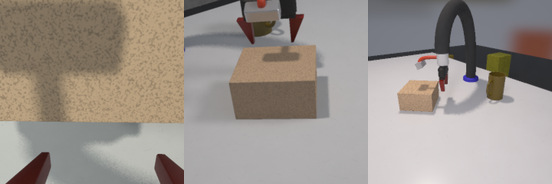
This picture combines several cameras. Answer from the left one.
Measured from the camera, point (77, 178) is 0.215 m away.
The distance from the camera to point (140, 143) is 0.188 m.
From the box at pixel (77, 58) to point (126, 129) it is 0.129 m.
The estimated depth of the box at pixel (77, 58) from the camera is 0.077 m.
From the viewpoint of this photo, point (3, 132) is 0.190 m away.
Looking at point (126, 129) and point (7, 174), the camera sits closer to point (126, 129).
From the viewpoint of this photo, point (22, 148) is 0.199 m away.
